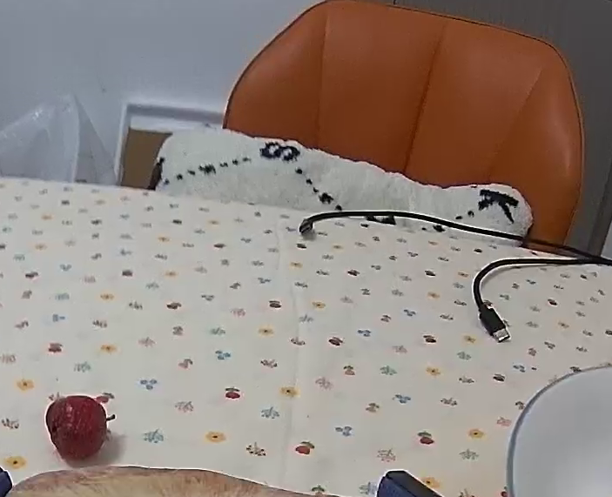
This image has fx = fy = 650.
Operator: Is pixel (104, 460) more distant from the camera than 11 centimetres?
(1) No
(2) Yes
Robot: (2) Yes
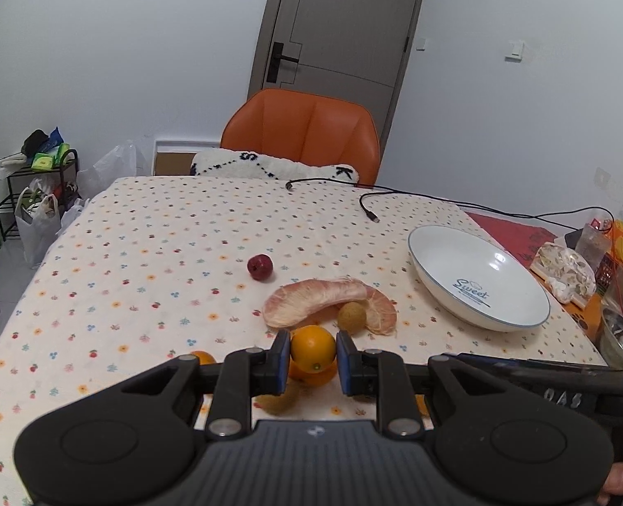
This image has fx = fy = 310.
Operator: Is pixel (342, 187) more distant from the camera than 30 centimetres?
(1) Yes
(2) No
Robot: (1) Yes
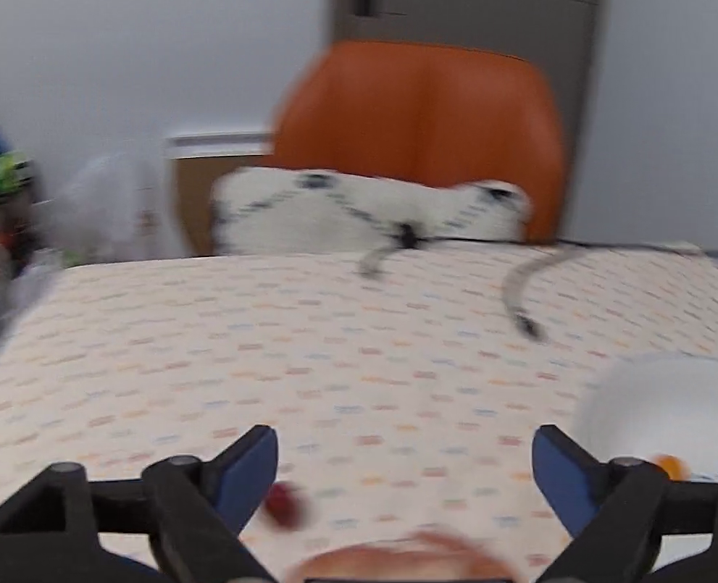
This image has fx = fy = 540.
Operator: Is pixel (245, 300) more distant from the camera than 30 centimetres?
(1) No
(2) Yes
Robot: (2) Yes
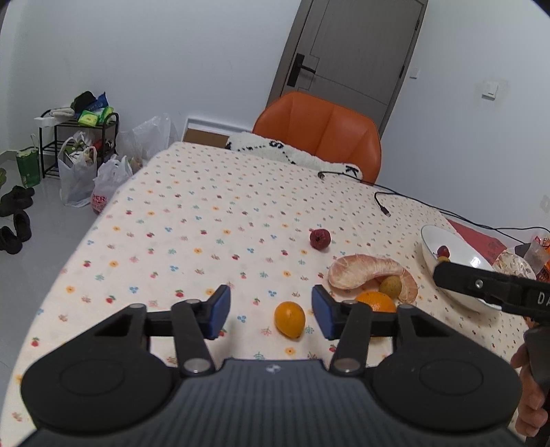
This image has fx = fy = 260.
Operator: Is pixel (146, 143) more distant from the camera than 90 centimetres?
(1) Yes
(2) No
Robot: (1) Yes
